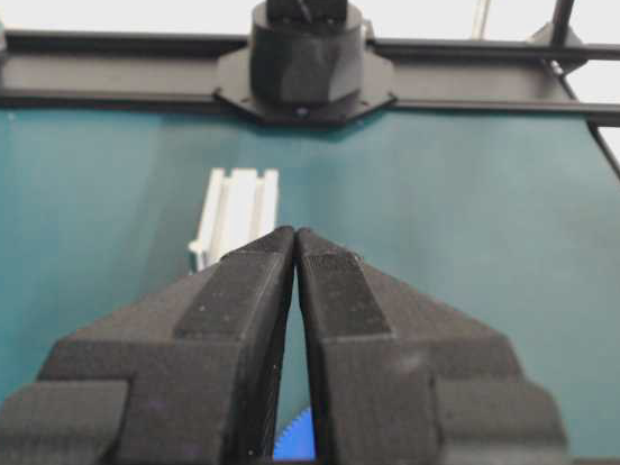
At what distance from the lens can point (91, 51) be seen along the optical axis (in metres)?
0.845

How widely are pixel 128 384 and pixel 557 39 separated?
86.6 centimetres

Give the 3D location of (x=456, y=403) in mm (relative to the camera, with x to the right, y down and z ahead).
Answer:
(16, 19, 80)

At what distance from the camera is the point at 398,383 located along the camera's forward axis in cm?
8.8

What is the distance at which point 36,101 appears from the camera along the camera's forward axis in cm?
72.4

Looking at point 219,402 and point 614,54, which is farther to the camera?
point 614,54

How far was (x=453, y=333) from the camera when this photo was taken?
9.5 cm

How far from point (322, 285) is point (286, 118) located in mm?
561

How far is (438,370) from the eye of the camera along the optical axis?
89 millimetres

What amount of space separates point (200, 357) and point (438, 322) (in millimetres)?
34

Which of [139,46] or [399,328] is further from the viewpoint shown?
[139,46]

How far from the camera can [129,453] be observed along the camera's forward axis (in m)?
0.078

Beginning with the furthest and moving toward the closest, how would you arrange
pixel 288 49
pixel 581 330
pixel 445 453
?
pixel 288 49
pixel 581 330
pixel 445 453

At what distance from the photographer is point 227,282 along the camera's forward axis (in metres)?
0.123

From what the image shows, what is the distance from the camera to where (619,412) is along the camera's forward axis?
1.328 ft

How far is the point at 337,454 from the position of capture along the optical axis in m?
0.082

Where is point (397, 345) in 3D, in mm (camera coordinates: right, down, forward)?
(11, 15, 95)

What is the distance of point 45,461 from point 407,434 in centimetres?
3.9

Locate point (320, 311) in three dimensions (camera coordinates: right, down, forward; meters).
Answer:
(0.002, 0.012, 0.107)

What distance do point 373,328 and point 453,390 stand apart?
0.018 metres

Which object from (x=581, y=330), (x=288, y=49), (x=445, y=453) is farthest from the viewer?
(x=288, y=49)

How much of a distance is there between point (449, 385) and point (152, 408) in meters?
0.036

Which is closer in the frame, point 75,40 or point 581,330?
point 581,330
